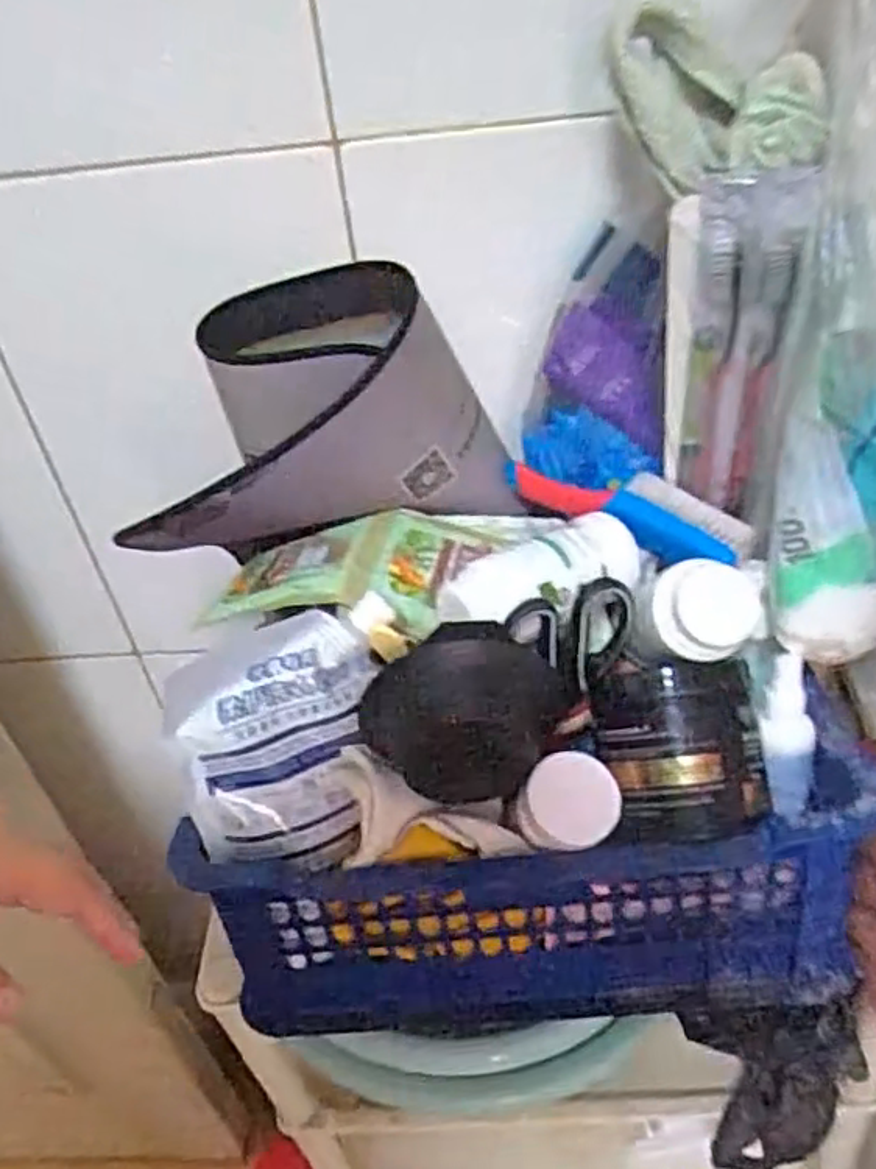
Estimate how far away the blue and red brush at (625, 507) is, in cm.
55.1
